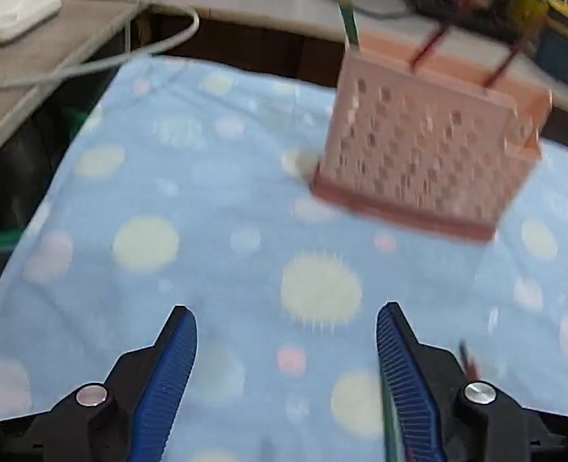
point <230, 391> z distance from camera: 25.0cm
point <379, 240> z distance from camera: 35.5cm
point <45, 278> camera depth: 27.8cm
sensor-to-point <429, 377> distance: 8.2cm
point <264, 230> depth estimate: 34.5cm
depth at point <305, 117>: 47.0cm
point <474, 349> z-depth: 29.3cm
